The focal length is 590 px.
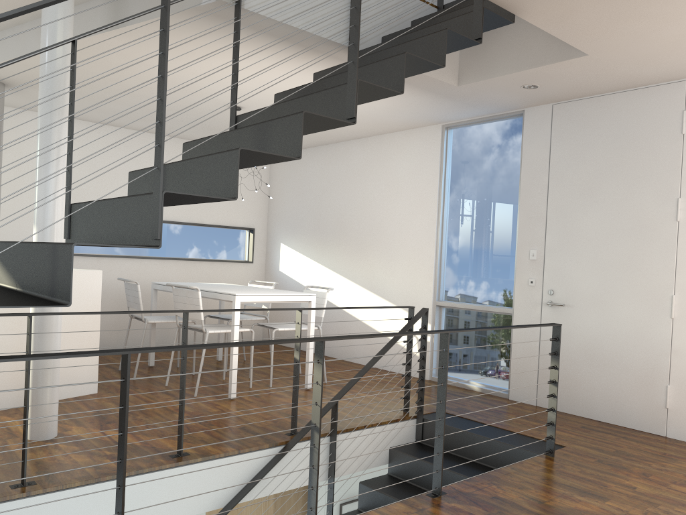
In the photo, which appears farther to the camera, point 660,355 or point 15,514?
point 660,355

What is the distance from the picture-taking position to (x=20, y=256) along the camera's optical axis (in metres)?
2.00

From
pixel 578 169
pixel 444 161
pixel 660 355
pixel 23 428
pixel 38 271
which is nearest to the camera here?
pixel 38 271

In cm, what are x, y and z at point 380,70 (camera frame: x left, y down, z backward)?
(-15, -84, -247)

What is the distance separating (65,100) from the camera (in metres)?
3.03

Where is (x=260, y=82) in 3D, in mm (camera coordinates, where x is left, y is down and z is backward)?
(572, -1325, -4139)

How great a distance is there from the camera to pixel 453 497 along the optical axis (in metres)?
2.53

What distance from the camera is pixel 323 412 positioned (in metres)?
3.32

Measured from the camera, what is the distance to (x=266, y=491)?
314cm

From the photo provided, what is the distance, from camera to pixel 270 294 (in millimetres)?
4236

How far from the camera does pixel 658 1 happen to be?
2.62 m

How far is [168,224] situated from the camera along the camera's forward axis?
6.33 metres

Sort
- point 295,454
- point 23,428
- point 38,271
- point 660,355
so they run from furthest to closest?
1. point 660,355
2. point 295,454
3. point 23,428
4. point 38,271

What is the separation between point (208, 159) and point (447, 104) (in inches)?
113

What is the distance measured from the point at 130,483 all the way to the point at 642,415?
120 inches

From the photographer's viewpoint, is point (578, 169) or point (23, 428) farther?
point (578, 169)

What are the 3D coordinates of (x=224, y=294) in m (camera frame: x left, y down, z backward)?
(0.84, 0.15, -4.17)

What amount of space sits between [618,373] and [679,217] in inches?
41.6

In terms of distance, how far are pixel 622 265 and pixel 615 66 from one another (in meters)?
1.25

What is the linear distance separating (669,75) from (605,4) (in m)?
1.20

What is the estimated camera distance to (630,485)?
2780mm

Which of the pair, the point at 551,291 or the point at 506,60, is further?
the point at 551,291

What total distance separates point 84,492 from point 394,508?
1.31 m
